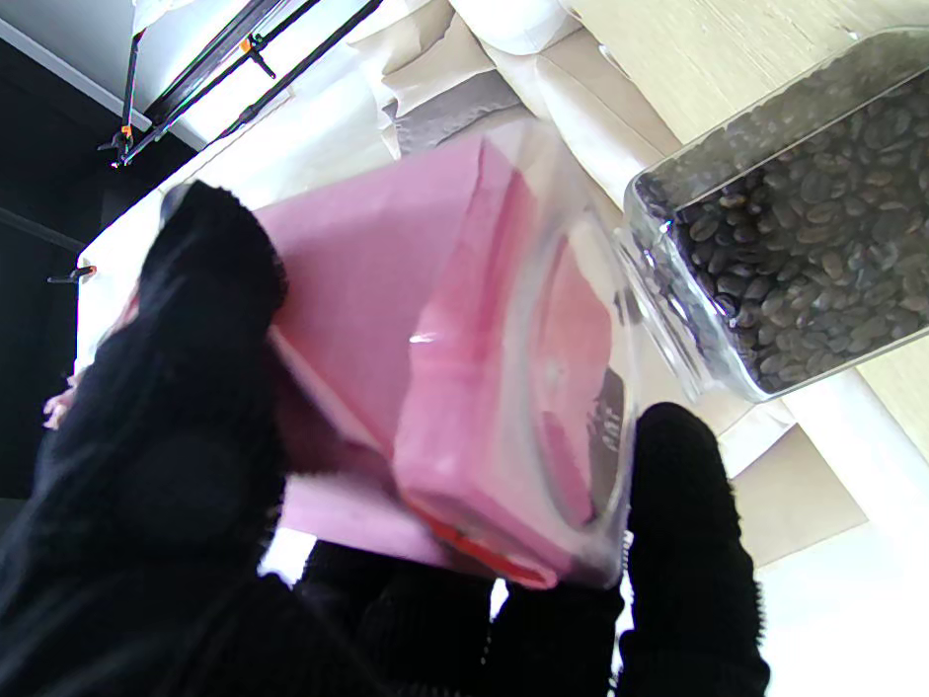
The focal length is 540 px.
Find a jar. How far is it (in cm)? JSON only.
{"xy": [847, 220], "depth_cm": 18.8}
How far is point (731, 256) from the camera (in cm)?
20.3
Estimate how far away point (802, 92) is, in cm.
21.3
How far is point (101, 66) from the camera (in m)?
2.78
